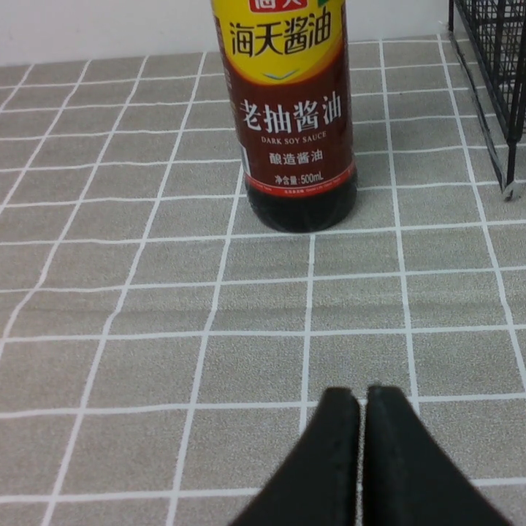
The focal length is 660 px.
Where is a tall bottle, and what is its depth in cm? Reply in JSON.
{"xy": [294, 117], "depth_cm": 31.9}
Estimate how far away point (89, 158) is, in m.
0.44
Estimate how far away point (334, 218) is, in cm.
37.1
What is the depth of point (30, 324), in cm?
32.6
